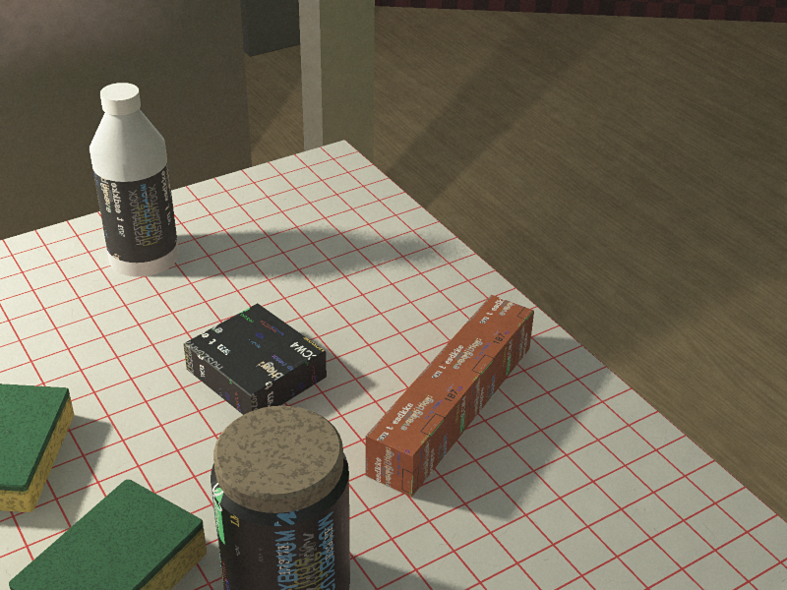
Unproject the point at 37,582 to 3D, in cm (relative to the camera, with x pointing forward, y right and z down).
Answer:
(65.9, -21.2, 17.1)

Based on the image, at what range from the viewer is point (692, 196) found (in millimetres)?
2810

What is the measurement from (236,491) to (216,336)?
0.867 feet

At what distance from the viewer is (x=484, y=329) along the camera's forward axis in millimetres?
840

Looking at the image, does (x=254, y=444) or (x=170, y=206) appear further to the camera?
(x=170, y=206)

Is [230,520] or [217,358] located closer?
[230,520]

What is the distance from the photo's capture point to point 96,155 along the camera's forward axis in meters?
0.890

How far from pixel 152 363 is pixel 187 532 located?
20.6cm

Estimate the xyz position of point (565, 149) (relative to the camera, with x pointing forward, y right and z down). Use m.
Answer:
(2.982, 0.462, -0.391)

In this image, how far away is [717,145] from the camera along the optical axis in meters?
3.017

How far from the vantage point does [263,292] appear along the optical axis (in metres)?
0.938

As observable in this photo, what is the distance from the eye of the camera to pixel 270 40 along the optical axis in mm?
3397

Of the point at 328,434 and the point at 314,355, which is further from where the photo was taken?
the point at 314,355

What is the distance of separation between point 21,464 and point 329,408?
0.725 ft

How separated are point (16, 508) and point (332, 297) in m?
0.313

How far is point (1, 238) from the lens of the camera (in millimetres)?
1291

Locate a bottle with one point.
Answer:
[133, 186]

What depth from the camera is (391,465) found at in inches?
29.62
